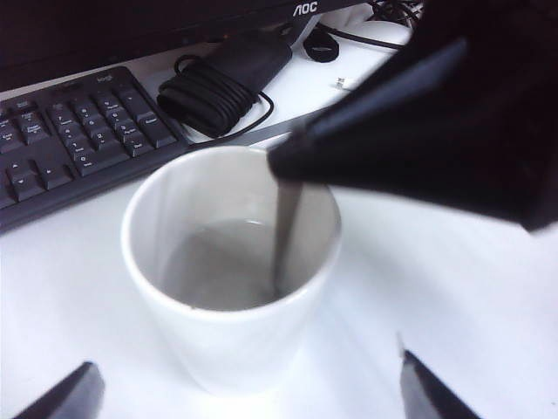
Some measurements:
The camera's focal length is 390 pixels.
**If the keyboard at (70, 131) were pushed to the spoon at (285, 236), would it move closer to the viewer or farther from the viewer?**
Closer.

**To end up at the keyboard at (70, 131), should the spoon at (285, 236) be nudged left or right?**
Left.

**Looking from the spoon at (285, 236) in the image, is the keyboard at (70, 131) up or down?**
Up.

